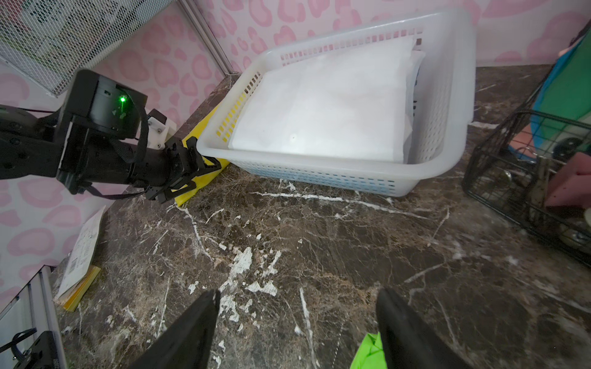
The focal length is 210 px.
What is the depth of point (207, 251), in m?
0.352
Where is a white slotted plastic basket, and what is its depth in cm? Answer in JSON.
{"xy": [442, 31], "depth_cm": 28.1}
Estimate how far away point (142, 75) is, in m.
0.582
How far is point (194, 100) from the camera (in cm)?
70.4
